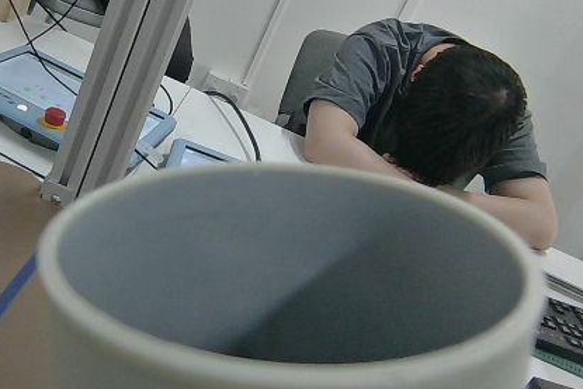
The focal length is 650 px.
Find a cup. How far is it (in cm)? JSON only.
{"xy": [250, 309], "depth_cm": 15.6}
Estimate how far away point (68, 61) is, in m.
1.18
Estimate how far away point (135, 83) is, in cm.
55.7
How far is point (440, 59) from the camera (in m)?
1.16
